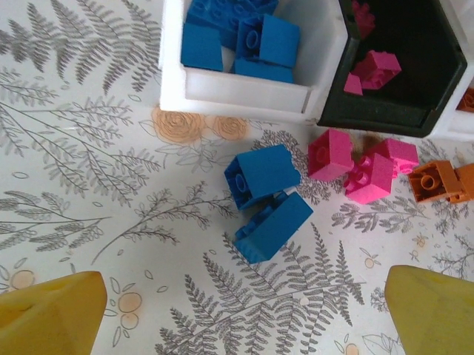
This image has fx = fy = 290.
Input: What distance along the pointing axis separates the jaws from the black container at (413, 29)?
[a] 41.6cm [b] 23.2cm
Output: b
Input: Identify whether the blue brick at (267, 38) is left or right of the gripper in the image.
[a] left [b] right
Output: b
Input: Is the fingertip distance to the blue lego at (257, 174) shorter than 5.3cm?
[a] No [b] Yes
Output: a
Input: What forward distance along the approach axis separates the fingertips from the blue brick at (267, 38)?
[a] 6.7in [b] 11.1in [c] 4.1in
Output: a
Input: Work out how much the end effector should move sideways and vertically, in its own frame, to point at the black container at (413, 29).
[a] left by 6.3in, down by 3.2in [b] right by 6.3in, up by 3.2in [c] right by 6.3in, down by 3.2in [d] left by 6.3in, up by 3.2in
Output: b
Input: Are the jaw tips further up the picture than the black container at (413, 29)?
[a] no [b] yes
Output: a
